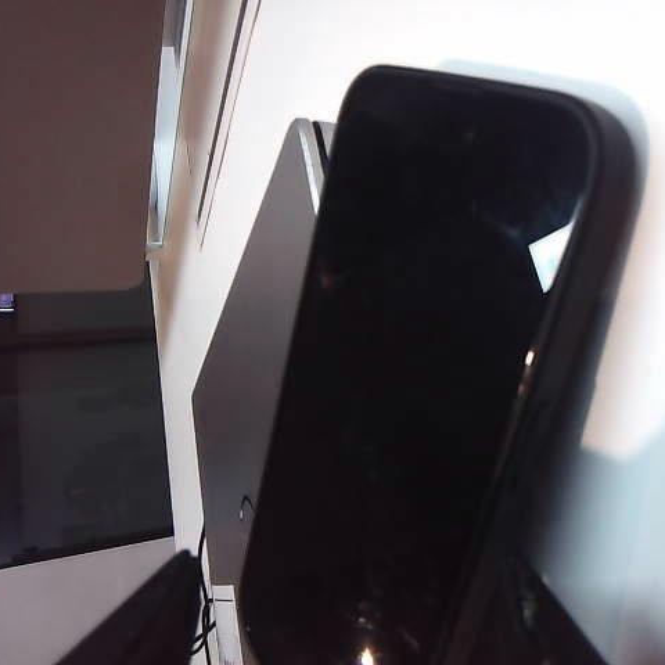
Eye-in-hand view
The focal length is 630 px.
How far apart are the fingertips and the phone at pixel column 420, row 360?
1.7 in.

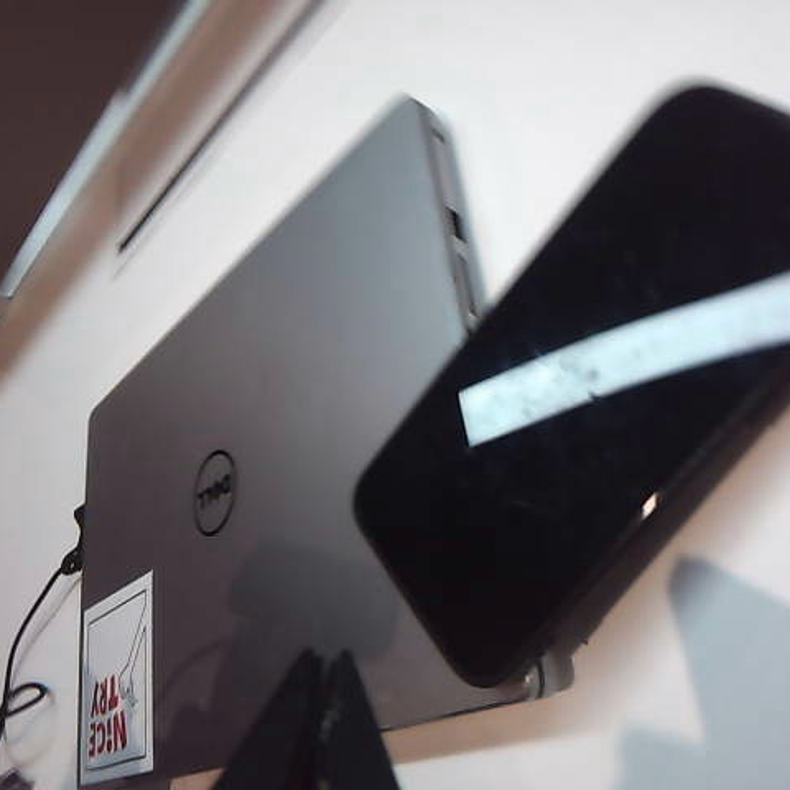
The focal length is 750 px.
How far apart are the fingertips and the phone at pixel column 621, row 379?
5.0 in.

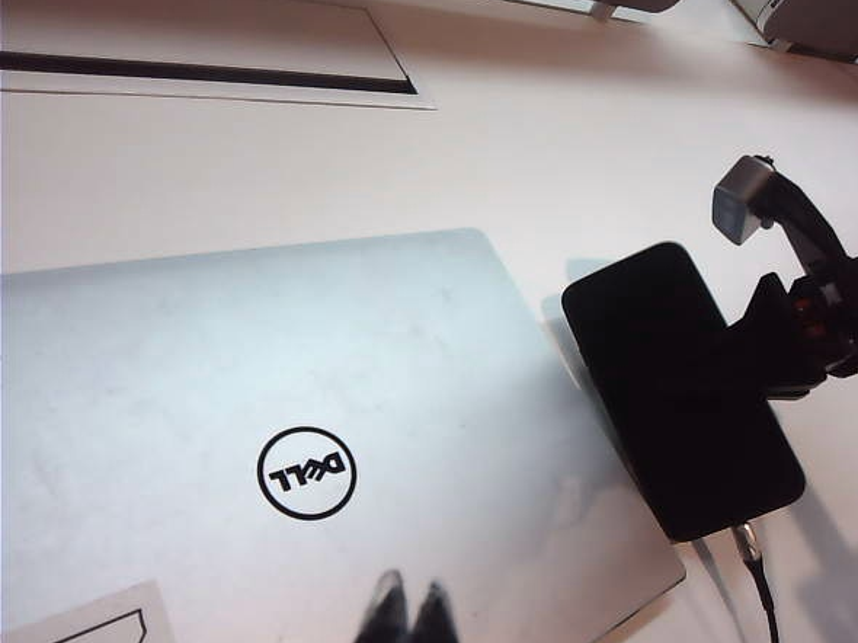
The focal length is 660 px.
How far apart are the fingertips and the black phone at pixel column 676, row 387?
11.4 in.

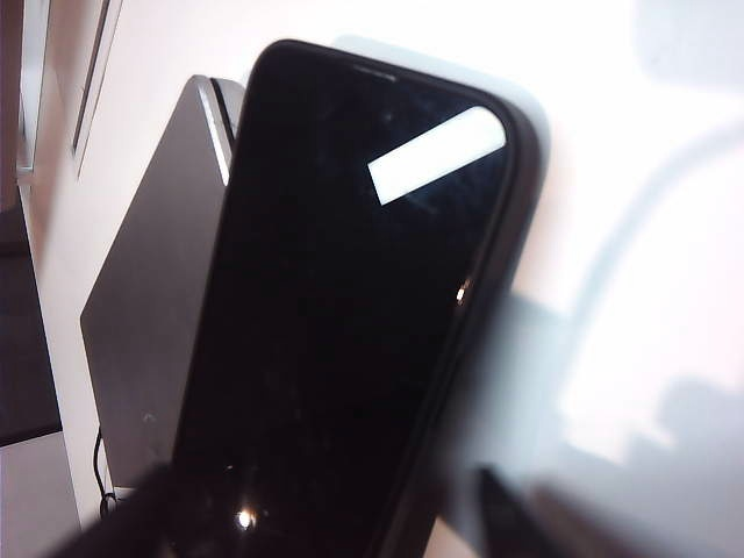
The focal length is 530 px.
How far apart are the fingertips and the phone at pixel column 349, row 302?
1.5 in.

